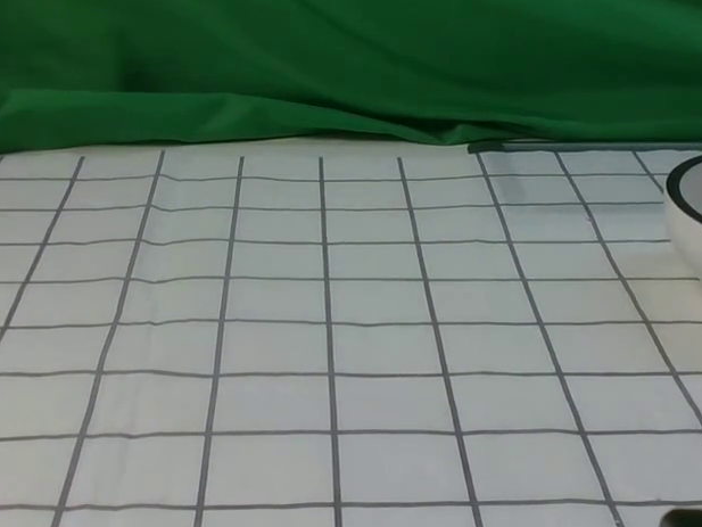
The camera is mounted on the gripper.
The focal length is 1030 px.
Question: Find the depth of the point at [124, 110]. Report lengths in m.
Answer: Somewhere near 0.614 metres.

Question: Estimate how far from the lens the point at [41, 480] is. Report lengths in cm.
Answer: 35.4 centimetres.

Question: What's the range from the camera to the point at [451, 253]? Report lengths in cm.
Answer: Somewhere near 51.3 centimetres.

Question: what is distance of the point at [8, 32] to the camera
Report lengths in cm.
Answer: The point at [8, 32] sits about 61.5 centimetres away.

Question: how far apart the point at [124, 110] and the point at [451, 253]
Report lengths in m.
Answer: 0.227 metres or so.

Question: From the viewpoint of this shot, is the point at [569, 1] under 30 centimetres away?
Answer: no

